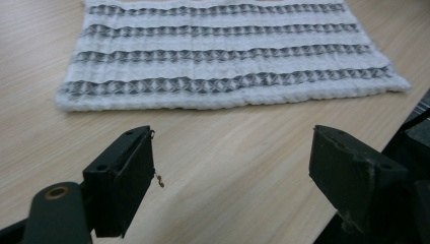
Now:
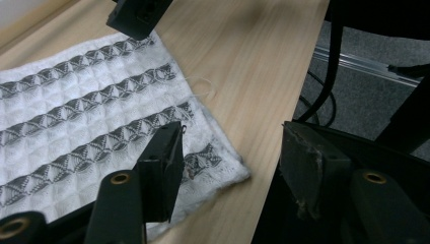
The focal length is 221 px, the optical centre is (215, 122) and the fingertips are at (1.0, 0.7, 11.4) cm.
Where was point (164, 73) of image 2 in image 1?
[351, 28]
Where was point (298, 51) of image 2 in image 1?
out of view
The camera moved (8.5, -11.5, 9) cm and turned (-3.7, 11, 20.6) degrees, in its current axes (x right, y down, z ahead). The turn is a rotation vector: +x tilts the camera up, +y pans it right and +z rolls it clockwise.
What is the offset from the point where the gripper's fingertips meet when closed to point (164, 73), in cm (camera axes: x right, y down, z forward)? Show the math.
In image 1: (351, 28)
Lens distortion: small
Without the rotation = (351, 28) rotated by (3.7, -11, -20.6) degrees = (262, -14)
Parallax in x = 262 - 164 = 98 px
Pixels from centre = 262 - 215 = 47 px
Depth = (focal length * move right - pixels from centre * move ahead) / parallax = (221 * 8.5 - 47 * 9) / 98 = (1878.5 - 423) / 98 = 1455.5 / 98 = 14.9 cm
Right of the camera = (x - centre x) * depth / focal length = (164 - 215) * 14.9 / 221 = -3.4 cm
Down from the camera = (y - centre y) * depth / focal length = (73 - 122) * 14.9 / 221 = -3.3 cm
Offset = (right, down, depth) - fingertips = (-3.4, -3.3, 14.9) - (1.0, 0.7, 11.4) = (-4.4, -4.0, 3.5) cm
Would the fingertips close on that exact spot? no
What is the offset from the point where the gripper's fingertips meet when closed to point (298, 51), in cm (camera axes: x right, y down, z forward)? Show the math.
In image 1: out of view, so can't triangulate
Depth by eye: about 16.6 cm
Right of the camera = (x - centre x) * depth / focal length = (298 - 215) * 16.6 / 221 = 6.2 cm
Down from the camera = (y - centre y) * depth / focal length = (51 - 122) * 16.6 / 221 = -5.3 cm
Offset = (right, down, depth) - fingertips = (6.2, -5.3, 16.6) - (1.0, 0.7, 11.4) = (5.2, -6.0, 5.2) cm
Would the fingertips close on that exact spot? no
